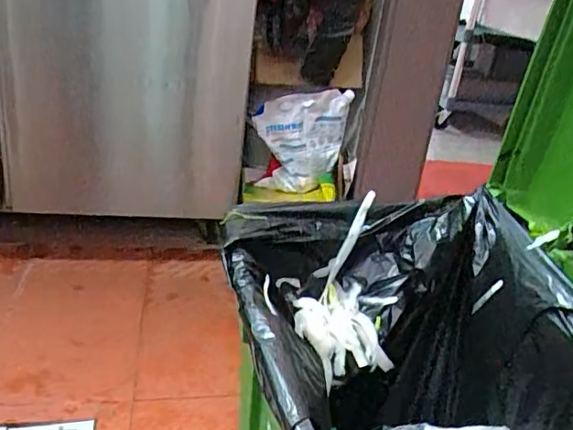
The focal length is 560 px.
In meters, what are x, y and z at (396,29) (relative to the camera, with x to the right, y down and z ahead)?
(0.273, -0.458, 1.385)

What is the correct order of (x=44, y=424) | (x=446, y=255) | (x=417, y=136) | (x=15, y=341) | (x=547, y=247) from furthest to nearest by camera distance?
1. (x=417, y=136)
2. (x=15, y=341)
3. (x=44, y=424)
4. (x=446, y=255)
5. (x=547, y=247)

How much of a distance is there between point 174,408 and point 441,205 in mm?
702

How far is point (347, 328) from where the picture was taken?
63.1cm

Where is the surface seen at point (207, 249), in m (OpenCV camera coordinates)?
(-0.241, 0.104, 1.703)

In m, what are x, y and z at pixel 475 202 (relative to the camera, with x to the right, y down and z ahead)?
(0.228, -0.015, 0.676)

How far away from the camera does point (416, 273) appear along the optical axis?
0.637 m

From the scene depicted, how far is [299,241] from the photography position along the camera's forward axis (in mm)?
597

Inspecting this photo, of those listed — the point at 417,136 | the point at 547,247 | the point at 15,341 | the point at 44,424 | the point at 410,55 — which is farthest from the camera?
the point at 417,136

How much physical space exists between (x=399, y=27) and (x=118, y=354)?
1007 millimetres

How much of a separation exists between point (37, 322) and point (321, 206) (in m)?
0.910

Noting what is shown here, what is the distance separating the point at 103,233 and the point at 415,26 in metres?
1.025

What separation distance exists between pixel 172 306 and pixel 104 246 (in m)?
0.377

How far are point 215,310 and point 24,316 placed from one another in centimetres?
43.9

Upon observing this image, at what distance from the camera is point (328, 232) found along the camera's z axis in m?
0.638

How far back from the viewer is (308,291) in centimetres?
62.2

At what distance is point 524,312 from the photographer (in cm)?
56.8

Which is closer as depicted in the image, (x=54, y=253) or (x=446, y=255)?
(x=446, y=255)

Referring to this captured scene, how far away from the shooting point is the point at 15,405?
1.069 m

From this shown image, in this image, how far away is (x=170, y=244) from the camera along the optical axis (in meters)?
1.672

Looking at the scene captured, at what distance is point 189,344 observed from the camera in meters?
1.249

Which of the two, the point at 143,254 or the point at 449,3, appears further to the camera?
the point at 143,254

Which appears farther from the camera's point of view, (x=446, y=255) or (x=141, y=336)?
(x=141, y=336)
